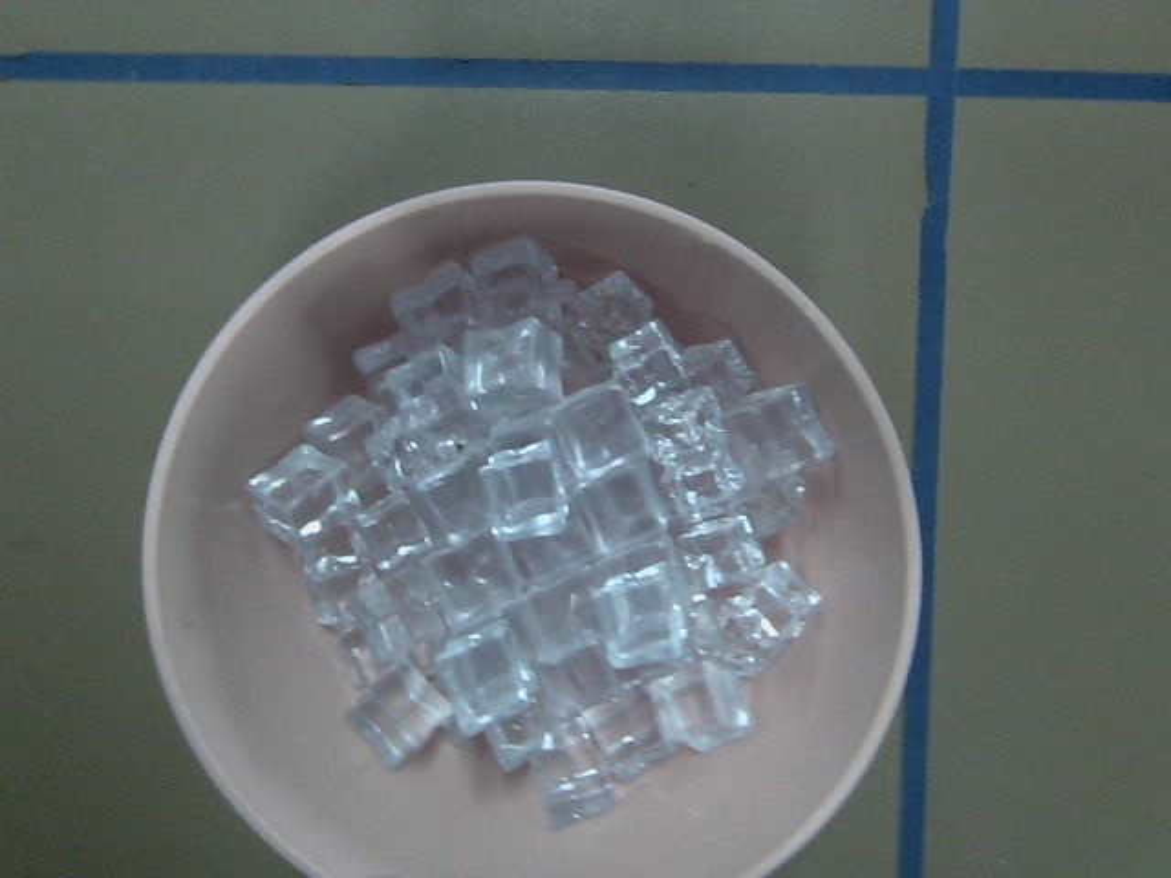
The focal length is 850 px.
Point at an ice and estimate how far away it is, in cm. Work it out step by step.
Pixel: (701, 705)
Edge pixels: (661, 721), (744, 692)
Size in the image = √((744 - 661)² + (721 - 692)²) = 88 px
Physical size ≈ 2.8 cm
Distance from the camera = focal length · physical size / size in the image = 850 · 2.8 / 88 = 27.0 cm
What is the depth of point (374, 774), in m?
0.27
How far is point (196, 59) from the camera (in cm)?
30.2
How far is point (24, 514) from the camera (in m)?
0.32
